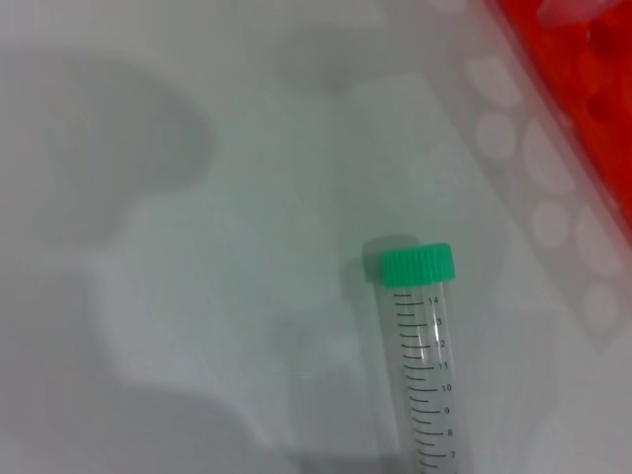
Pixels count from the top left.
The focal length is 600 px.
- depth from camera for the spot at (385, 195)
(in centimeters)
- Around 17.7 cm.
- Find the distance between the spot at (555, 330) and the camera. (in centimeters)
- Around 19.8 cm.
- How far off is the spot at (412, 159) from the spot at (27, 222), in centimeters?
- Around 10.6 cm.
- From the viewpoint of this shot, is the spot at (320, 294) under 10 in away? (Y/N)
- Y.
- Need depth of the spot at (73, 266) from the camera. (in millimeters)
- Around 142 mm.
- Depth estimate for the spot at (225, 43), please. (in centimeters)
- Around 16.1 cm.
